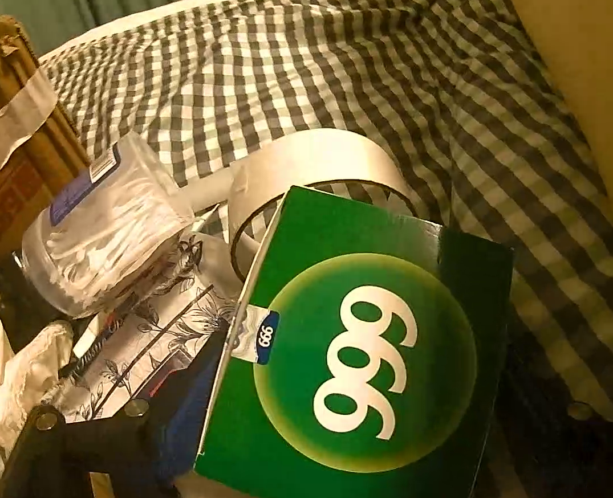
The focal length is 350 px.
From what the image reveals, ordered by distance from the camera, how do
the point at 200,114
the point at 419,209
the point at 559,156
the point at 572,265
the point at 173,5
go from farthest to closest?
the point at 173,5
the point at 200,114
the point at 419,209
the point at 559,156
the point at 572,265

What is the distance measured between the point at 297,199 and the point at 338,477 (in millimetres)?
76

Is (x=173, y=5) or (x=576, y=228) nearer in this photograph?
(x=576, y=228)

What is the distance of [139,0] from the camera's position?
4.913 feet

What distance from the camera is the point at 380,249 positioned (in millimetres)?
92

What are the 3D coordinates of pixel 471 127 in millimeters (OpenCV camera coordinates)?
(94, -71, 179)

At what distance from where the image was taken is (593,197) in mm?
108

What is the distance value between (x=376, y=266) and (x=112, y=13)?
7.580ft

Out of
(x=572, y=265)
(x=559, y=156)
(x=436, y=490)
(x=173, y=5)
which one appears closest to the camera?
(x=436, y=490)

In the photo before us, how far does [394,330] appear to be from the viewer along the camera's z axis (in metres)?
0.085

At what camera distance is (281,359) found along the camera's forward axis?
3.36 inches

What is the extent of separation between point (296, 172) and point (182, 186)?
5.46 inches

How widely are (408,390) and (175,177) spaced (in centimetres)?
20.9

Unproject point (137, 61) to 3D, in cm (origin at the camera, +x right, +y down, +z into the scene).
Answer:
(-18.0, -18.7, 29.2)

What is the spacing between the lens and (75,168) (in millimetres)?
204

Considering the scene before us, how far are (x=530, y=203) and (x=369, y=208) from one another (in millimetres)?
84

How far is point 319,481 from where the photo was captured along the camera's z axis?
0.073m

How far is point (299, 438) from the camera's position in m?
0.078

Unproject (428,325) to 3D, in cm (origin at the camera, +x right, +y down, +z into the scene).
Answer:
(3.1, 2.0, 8.4)

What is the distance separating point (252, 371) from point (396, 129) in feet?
0.643

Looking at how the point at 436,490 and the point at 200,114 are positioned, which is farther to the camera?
the point at 200,114

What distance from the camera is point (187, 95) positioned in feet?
0.821

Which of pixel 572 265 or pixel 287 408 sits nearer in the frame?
pixel 287 408
